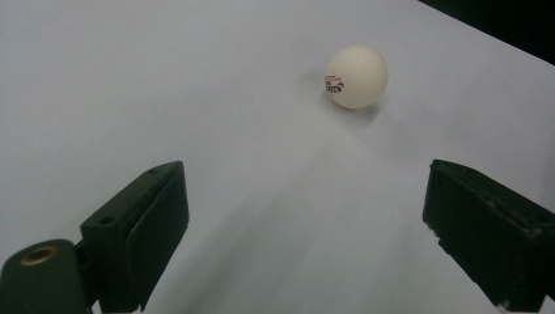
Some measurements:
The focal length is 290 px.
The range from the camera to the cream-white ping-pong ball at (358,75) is 17.0 cm.
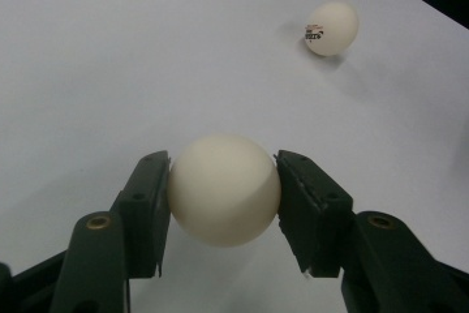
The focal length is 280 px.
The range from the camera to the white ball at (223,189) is 8.4 cm.
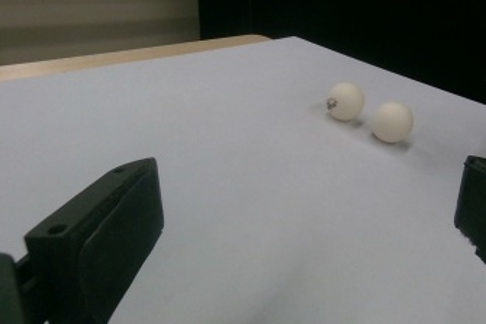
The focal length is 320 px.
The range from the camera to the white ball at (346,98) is 32.0 cm.
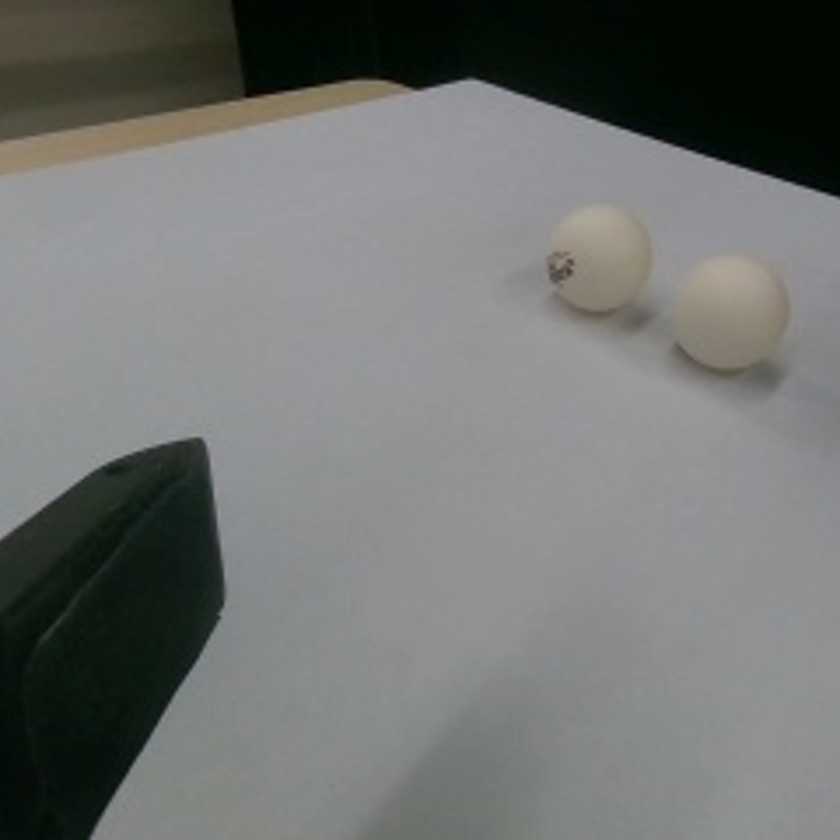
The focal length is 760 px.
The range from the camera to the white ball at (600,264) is 27.3 cm.
